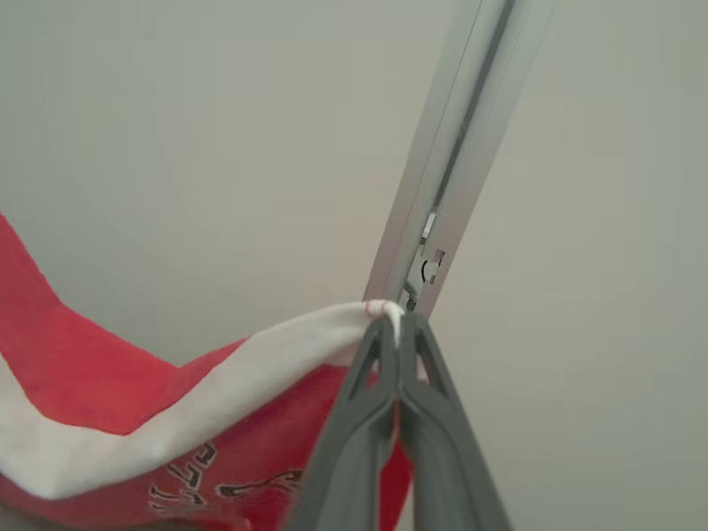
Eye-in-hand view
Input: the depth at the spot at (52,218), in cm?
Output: I'd say 65.3 centimetres.
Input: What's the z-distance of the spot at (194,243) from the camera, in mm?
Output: About 562 millimetres from the camera.
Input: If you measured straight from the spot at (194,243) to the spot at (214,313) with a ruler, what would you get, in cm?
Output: Around 8.9 centimetres.
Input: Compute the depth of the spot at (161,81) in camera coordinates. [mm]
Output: Looks like 545 millimetres.
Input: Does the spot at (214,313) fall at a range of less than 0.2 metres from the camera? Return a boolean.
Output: false
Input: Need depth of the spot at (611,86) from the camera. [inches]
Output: Looks like 14.4 inches.
